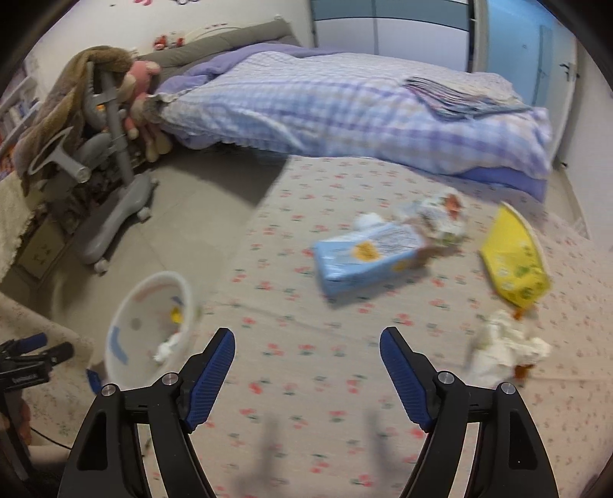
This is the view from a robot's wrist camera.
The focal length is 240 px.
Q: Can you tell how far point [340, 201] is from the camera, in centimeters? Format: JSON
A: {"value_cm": 31.8}
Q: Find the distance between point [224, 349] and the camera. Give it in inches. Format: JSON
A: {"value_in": 3.8}
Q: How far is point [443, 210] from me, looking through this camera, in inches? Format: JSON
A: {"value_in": 9.9}
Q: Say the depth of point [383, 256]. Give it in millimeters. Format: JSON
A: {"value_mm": 215}
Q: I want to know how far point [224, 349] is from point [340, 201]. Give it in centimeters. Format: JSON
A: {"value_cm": 27.1}
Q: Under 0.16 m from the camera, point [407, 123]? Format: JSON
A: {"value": false}
